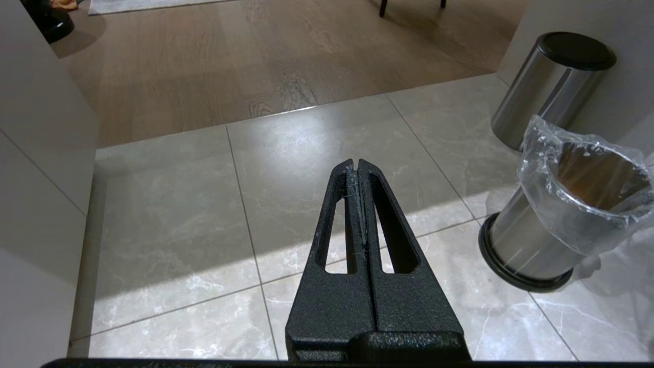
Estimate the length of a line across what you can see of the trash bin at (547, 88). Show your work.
Physical size ~ 21.0 cm
Opposite edges: (521, 69), (578, 111)
Apparent size = sqrt((578 - 521)**2 + (111 - 69)**2) = 71 px
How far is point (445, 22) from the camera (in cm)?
175.4
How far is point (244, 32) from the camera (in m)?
1.630
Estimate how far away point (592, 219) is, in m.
0.561
